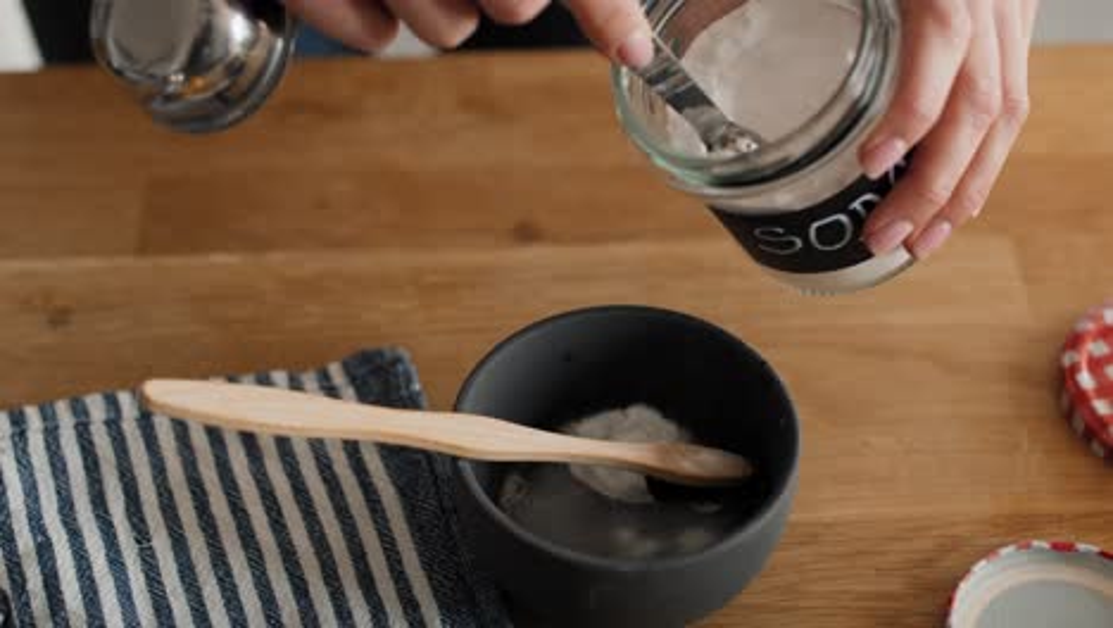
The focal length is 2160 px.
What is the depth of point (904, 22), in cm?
69.1
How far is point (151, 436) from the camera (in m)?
0.786
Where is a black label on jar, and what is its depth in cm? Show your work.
Pixel: (814, 229)
Endpoints: (745, 248), (907, 170)
Apparent span = sqrt((907 - 745)^2 + (248 - 170)^2) = 180 px
Actual span ≈ 5.8 cm
Distance from the camera = focal length * actual span / apparent span = 2160 * 5.8 / 180 = 69.6 cm
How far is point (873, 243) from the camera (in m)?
0.700
